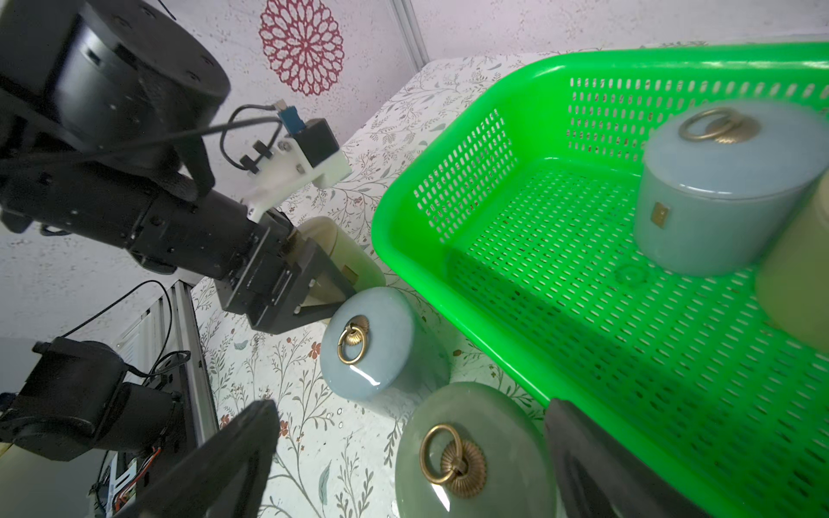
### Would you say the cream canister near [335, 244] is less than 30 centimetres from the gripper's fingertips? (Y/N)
Y

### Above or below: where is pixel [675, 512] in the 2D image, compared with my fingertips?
below

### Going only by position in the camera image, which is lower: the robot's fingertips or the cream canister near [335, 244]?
the robot's fingertips

